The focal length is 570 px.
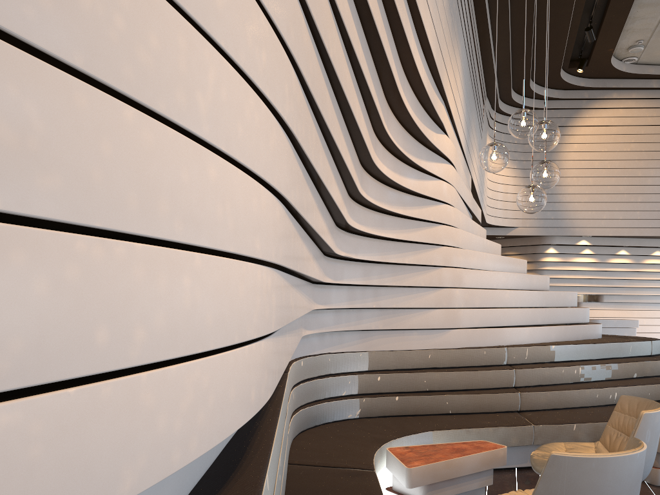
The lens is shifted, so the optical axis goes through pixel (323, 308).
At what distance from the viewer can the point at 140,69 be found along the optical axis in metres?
0.77

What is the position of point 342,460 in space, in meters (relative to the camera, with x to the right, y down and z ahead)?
(0.11, 0.91, 3.41)

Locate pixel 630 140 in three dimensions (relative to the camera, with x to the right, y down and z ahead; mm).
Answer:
(6525, -3592, 12093)

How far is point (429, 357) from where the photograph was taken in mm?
4882

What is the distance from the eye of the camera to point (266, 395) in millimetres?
1459

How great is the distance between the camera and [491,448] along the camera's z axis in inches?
147

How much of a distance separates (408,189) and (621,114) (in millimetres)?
10160

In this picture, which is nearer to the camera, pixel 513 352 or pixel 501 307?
pixel 513 352

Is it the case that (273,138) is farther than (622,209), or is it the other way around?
(622,209)

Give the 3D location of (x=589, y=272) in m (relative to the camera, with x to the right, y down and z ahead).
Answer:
(6.09, -0.84, 13.00)

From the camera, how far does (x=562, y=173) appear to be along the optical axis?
1224 centimetres

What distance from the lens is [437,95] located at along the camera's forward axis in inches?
162

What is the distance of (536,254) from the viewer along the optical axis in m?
12.8

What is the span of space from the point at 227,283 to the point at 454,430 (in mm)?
3545

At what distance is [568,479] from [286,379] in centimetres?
144

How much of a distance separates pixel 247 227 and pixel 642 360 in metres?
5.85

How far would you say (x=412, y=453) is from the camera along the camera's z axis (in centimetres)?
361

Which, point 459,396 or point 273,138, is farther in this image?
point 459,396

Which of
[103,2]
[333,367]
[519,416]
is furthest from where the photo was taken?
[519,416]

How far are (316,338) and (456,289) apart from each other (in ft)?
4.82

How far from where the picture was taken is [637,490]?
233 cm

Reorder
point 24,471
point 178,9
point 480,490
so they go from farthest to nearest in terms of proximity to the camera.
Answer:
point 480,490 → point 178,9 → point 24,471

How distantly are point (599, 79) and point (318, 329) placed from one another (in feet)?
35.5
